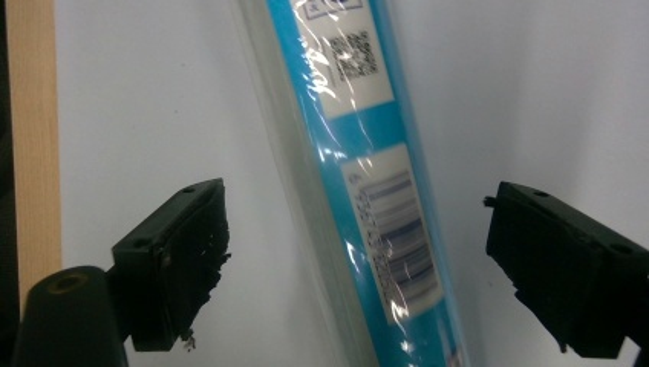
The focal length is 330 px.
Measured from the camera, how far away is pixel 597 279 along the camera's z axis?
0.212 ft

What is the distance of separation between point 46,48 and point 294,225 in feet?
0.540

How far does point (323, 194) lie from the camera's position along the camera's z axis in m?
0.116

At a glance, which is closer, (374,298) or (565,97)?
(374,298)

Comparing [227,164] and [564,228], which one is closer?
[564,228]

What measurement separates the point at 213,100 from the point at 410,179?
4.17 inches

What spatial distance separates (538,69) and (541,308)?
134mm

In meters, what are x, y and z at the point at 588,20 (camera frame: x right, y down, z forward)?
(0.130, -0.080, 0.163)

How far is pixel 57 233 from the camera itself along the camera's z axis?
0.191 meters

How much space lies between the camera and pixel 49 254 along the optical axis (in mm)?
193

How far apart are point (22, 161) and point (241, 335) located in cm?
15.8

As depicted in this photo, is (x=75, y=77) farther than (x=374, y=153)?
Yes

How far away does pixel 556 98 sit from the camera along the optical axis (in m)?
0.168

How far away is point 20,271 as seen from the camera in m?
0.195

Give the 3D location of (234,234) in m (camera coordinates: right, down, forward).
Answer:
(-0.047, 0.027, 0.174)

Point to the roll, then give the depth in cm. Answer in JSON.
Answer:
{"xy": [366, 190], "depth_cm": 11.2}

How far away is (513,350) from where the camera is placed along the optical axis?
18.6 cm

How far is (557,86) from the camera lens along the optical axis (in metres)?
0.167
